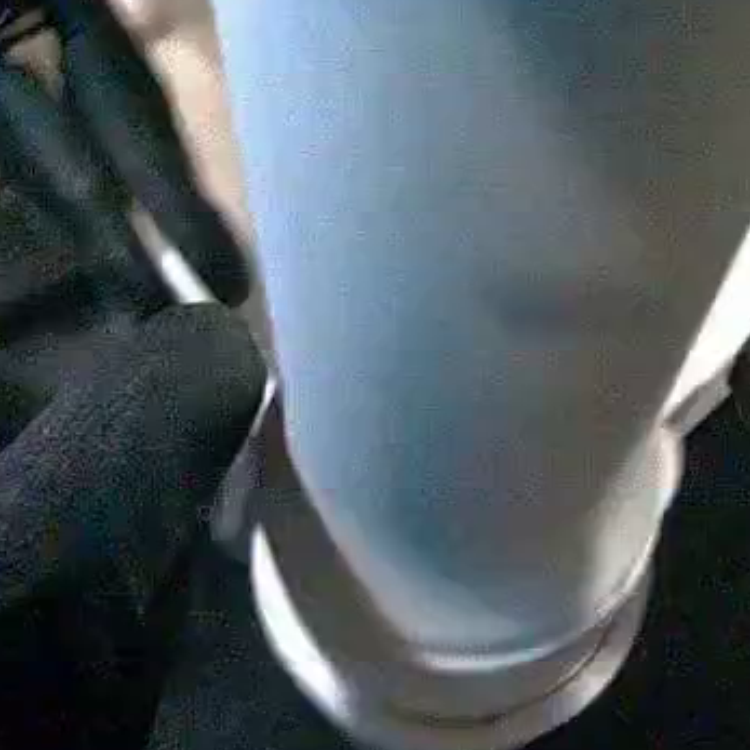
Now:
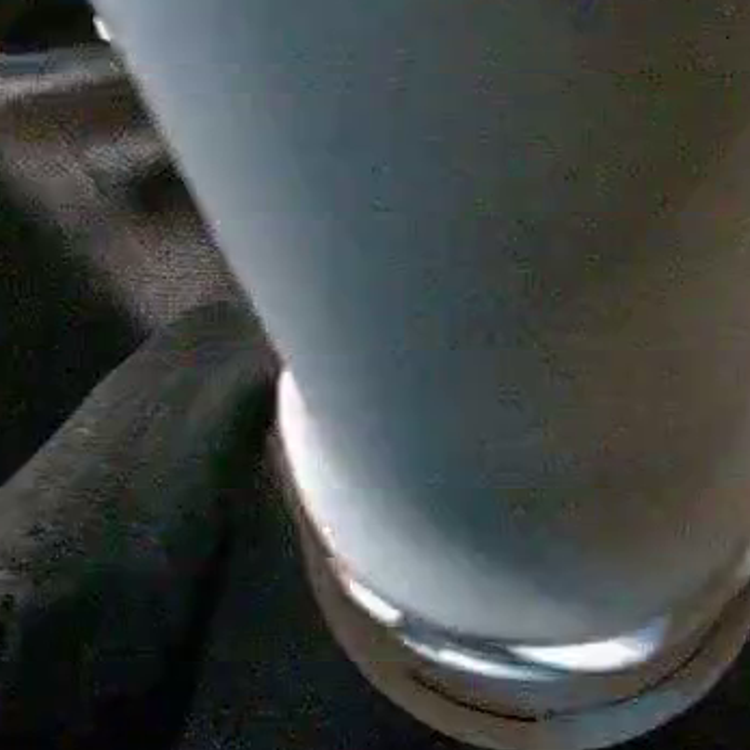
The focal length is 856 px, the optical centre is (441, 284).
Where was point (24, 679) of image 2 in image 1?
on the gripper
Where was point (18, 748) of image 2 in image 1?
on the gripper
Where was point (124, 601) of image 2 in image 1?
on the gripper
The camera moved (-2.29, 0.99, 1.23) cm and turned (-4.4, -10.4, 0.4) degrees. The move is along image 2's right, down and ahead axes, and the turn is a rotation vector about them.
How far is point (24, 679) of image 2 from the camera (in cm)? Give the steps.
In image 1: it moves with the camera, so can't triangulate
Depth: about 5.7 cm
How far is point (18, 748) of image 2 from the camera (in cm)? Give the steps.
In image 1: it moves with the camera, so can't triangulate
Depth: about 5.6 cm
